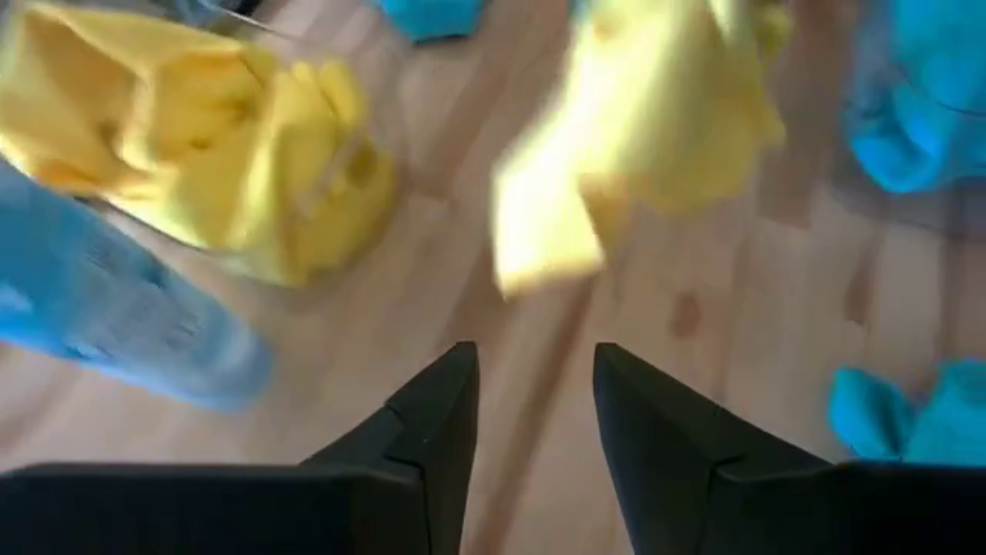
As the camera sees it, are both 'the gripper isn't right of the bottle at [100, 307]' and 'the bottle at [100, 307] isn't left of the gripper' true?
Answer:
no
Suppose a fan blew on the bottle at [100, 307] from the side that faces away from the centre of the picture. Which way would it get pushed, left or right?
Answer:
right
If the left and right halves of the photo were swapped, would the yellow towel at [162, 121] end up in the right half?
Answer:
yes
